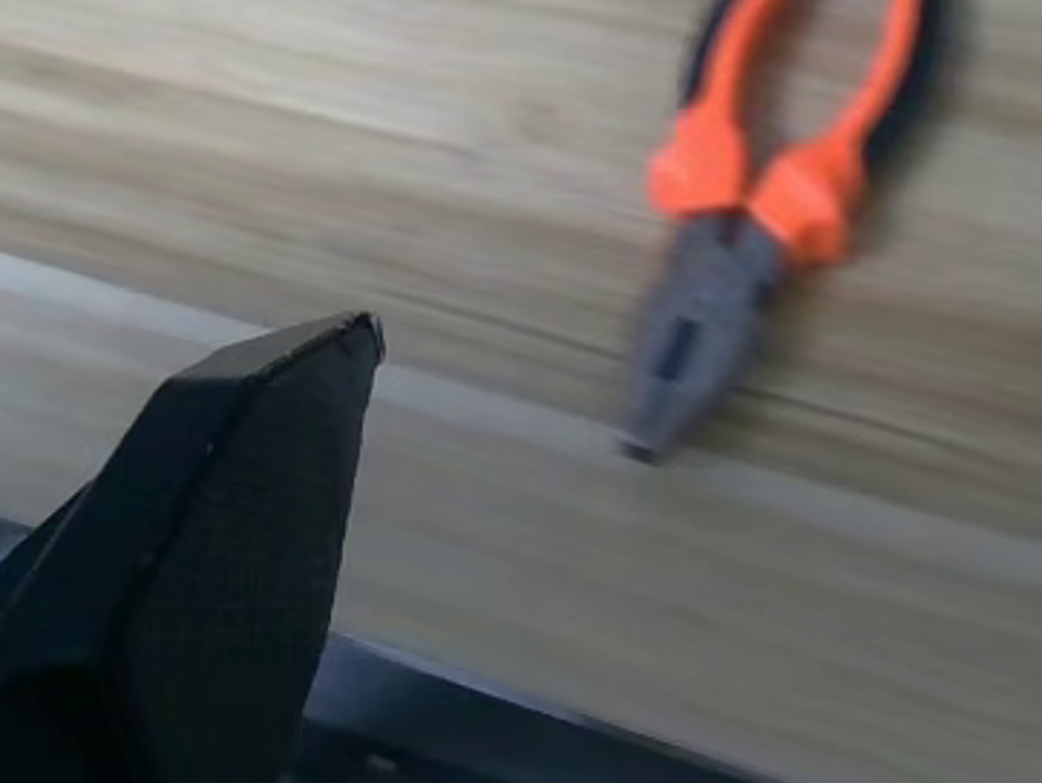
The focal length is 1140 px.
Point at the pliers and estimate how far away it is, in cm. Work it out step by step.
Position in the image: (749, 231)
Endpoints: (659, 147), (850, 221)
Apparent span = sqrt((850 - 659)^2 + (221 - 147)^2) = 205 px
True span ≈ 4.1 cm
Distance = focal length * true span / apparent span = 1140 * 4.1 / 205 = 22.8 cm
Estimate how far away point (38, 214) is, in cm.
25.4
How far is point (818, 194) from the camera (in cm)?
22.9
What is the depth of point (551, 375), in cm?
22.6
